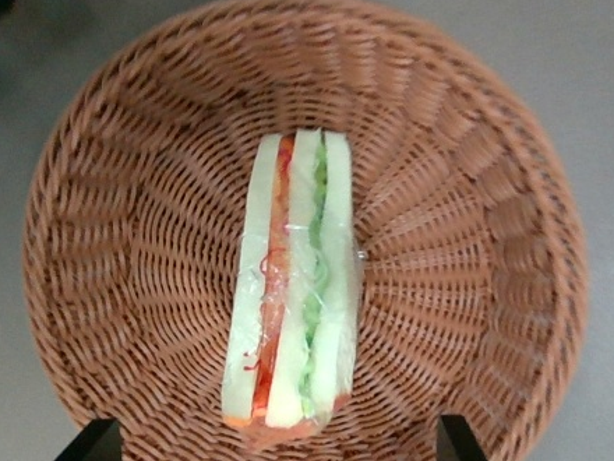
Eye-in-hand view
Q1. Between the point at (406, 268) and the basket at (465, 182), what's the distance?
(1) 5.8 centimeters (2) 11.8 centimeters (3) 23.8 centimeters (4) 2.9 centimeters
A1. 1

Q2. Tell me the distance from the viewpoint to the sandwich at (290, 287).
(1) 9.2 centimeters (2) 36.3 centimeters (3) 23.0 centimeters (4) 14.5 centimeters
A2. 3

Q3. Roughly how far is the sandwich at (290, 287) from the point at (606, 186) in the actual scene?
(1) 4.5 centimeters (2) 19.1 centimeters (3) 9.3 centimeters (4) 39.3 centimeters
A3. 2

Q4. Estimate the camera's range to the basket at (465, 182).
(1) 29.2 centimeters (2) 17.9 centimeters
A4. 1

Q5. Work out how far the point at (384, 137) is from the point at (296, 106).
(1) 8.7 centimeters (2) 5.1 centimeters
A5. 2

